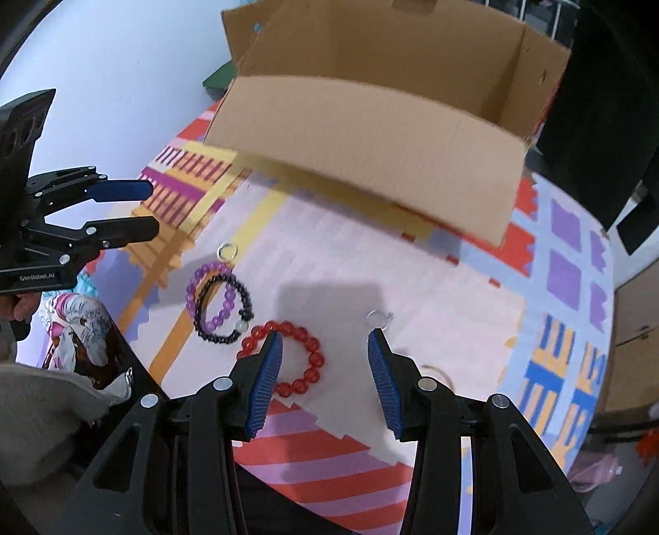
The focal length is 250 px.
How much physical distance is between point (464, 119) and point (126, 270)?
41.8 cm

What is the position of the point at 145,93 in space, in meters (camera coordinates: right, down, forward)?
(-0.668, -0.682, 0.575)

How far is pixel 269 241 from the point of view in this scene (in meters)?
0.259

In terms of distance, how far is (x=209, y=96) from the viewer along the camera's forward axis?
825 millimetres

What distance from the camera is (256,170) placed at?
305mm

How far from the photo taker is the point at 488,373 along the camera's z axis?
18.1 centimetres

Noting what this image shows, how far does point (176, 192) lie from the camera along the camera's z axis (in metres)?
0.315

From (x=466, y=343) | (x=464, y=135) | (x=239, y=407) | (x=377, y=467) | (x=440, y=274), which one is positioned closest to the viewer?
(x=239, y=407)

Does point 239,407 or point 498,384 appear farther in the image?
point 498,384

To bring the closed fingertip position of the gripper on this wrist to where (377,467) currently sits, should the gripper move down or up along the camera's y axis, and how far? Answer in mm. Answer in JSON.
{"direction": "down", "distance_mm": 124}

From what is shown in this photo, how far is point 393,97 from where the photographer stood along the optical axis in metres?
0.160

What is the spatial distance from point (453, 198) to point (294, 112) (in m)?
0.153

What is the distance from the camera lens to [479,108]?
282 mm

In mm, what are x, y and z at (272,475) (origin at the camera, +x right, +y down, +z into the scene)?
(-46, 177, 170)

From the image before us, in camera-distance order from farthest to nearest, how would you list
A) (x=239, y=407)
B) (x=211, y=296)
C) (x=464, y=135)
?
(x=211, y=296) → (x=464, y=135) → (x=239, y=407)

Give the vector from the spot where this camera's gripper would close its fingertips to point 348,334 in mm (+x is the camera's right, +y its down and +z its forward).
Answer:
(19, 14, 84)

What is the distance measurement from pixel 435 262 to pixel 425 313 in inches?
2.06

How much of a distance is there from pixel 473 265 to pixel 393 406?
20.3 cm

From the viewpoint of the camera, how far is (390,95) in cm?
16.1

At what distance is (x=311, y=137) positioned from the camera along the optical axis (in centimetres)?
18.8

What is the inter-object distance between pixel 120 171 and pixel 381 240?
1017 millimetres

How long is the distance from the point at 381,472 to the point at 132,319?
317 millimetres

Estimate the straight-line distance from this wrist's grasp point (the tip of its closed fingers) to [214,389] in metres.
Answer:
0.070

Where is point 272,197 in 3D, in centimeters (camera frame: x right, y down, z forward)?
(-6.0, -9.2, 28.2)

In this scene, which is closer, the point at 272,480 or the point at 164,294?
the point at 272,480

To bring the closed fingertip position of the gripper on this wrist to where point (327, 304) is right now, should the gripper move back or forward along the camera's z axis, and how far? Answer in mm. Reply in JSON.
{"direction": "forward", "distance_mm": 97}

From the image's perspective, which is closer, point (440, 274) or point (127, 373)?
point (440, 274)
